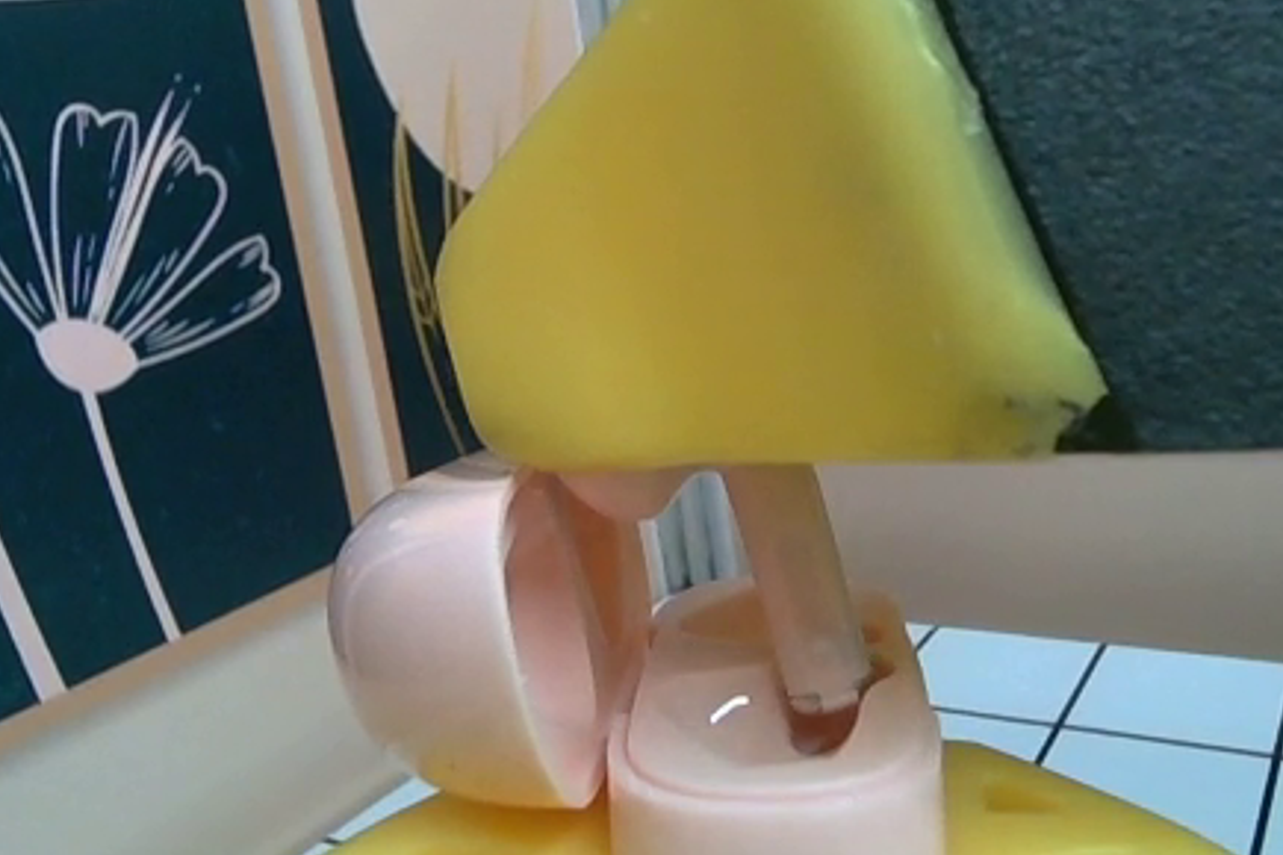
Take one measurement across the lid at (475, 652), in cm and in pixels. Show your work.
Physical size ≈ 2.0 cm
Edges: (436, 786), (530, 472)
Apparent size = sqrt((530 - 436)^2 + (786 - 472)^2) = 328 px
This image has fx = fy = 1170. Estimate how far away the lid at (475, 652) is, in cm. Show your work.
Distance = focal length * physical size / apparent size = 1170 * 2.0 / 328 = 7.1 cm
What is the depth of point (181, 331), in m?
0.533
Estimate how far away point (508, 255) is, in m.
0.070
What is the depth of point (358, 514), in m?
0.619
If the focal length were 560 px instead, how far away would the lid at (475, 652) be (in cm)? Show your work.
Distance = focal length * physical size / apparent size = 560 * 2.0 / 328 = 3.4 cm
